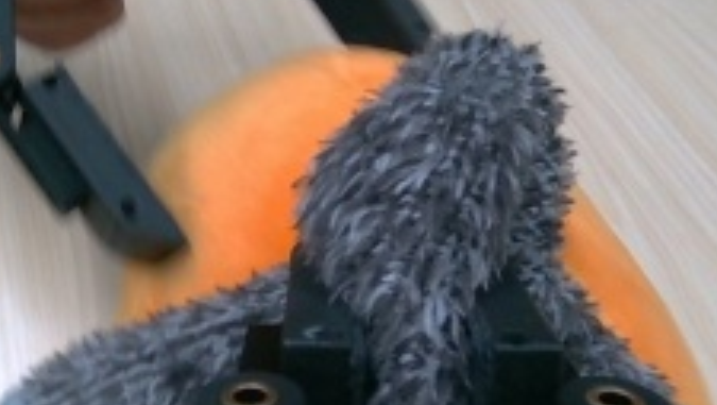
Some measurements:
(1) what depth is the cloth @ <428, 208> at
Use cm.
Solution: roughly 8.0 cm
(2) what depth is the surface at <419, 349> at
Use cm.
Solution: roughly 7.3 cm
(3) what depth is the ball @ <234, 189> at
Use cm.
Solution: roughly 11.8 cm
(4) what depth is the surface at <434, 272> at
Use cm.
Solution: roughly 7.7 cm
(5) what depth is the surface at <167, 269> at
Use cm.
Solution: roughly 12.9 cm
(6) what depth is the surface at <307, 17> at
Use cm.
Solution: roughly 33.9 cm
